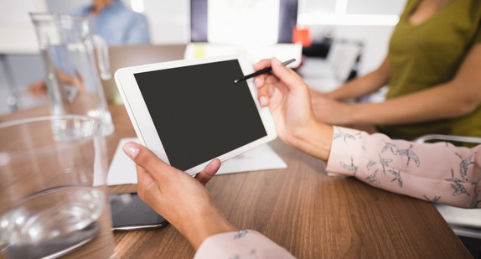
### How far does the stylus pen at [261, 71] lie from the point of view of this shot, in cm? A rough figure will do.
46

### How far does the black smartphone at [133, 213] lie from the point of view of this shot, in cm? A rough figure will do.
35

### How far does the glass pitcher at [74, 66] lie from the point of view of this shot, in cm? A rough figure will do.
52

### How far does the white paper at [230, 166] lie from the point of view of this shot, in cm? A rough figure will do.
46

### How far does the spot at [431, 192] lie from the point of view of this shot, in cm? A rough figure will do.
39

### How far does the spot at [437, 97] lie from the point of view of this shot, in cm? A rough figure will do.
59

